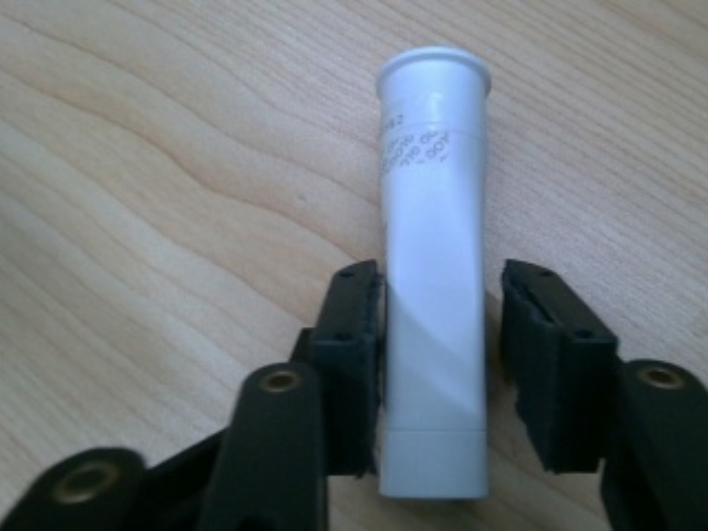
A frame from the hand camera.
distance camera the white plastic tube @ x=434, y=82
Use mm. about 100 millimetres
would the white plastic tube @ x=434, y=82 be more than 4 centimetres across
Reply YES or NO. NO
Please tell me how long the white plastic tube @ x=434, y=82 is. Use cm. about 8.8 centimetres
